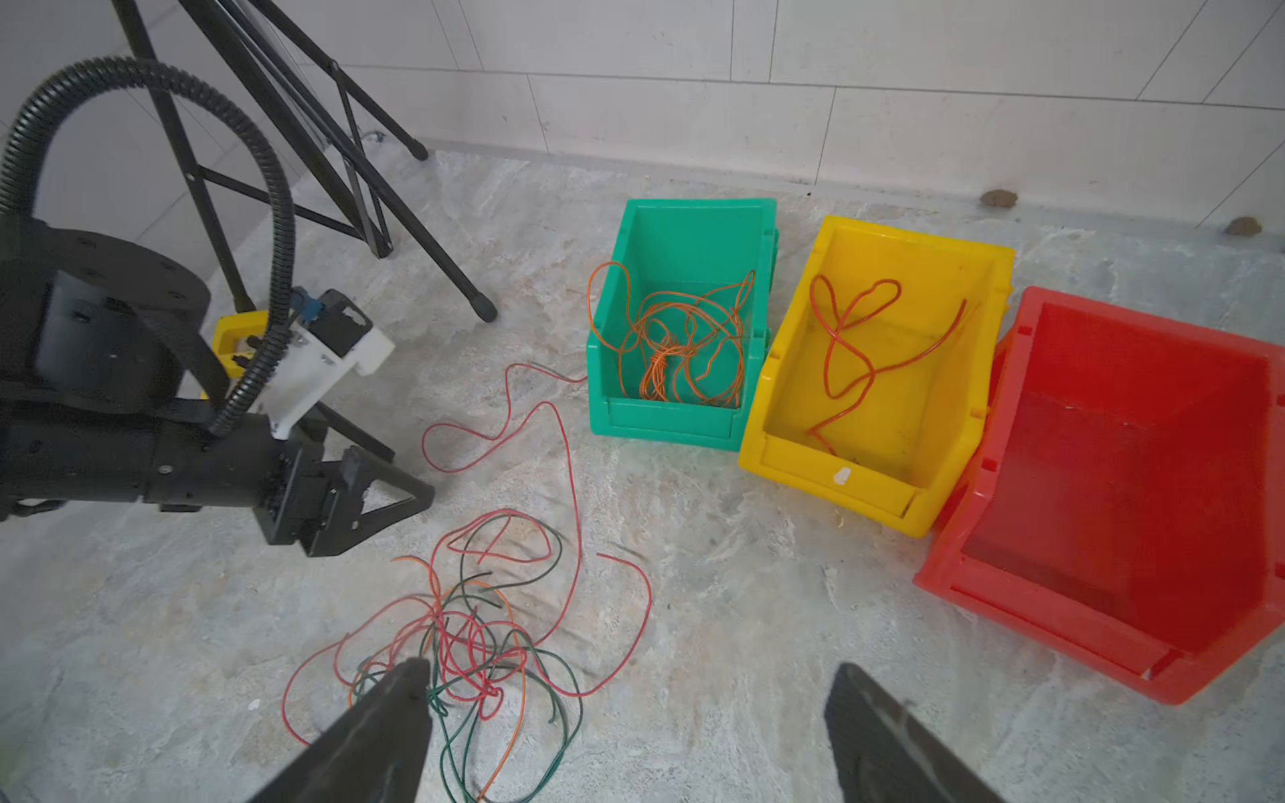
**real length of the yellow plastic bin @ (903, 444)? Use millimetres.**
186 mm

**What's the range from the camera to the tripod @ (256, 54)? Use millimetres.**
323 mm

